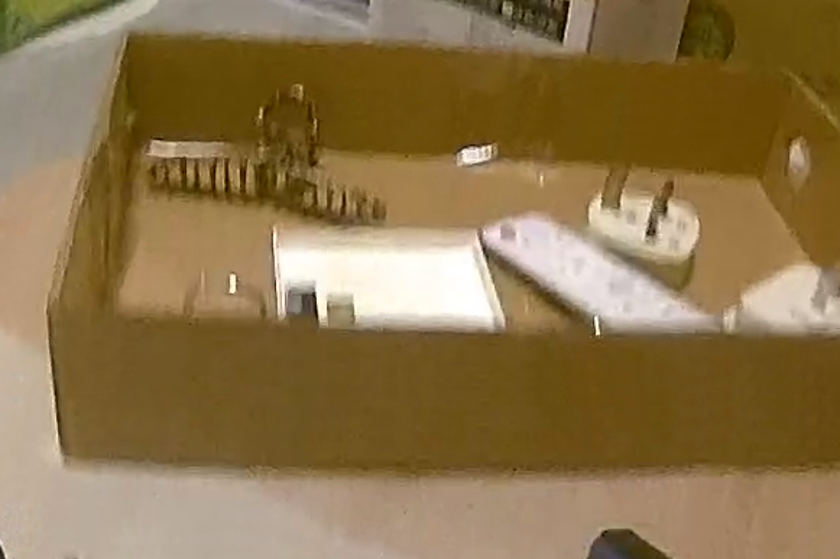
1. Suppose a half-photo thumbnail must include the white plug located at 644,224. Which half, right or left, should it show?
right
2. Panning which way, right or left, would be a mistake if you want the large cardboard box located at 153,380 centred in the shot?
right
